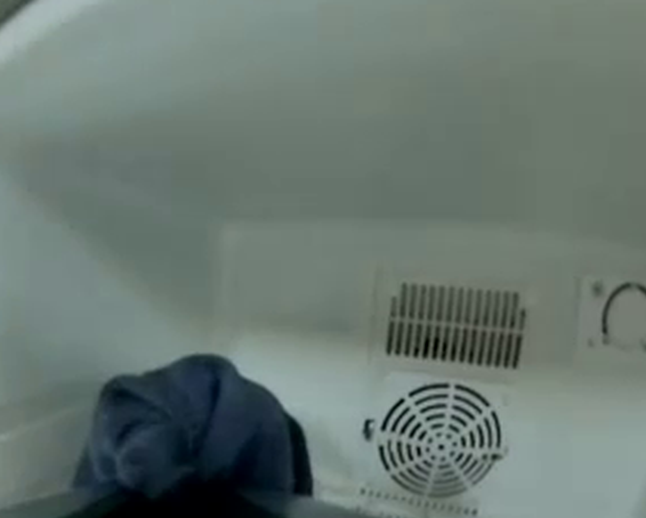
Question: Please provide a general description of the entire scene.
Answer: The photo shows a pale, smooth enclosure, with a crumpled dark blue cloth at the lower left. Towards the right, a rectangular slotted vent sits above a round fan grille. Part of another fitting with a dark curved line is visible at the right edge.

Question: distance from camera to the round fan grille at (439, 432)?
Answer: 215 mm

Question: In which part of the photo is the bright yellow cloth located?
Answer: The cloth is dark blue, at the lower left.

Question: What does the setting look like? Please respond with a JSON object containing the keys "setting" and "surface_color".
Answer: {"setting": "inside of a smooth-walled enclosure", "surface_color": "pale grey-white"}

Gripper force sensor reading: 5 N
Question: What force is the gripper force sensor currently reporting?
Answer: The gripper force sensor is reporting 5 N.

